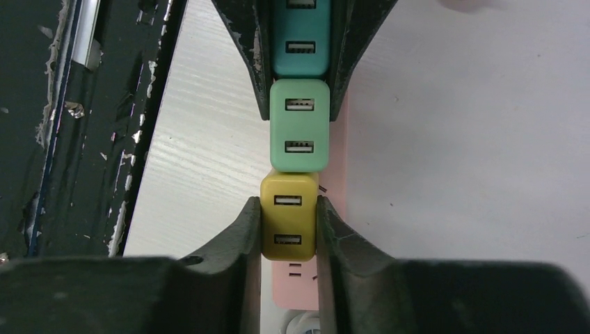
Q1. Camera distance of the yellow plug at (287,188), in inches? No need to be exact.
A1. 5

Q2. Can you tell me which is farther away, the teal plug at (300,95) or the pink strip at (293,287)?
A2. pink strip

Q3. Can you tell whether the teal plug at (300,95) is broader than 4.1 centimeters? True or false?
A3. False.

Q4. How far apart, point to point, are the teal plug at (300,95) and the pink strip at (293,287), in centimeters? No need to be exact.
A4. 12

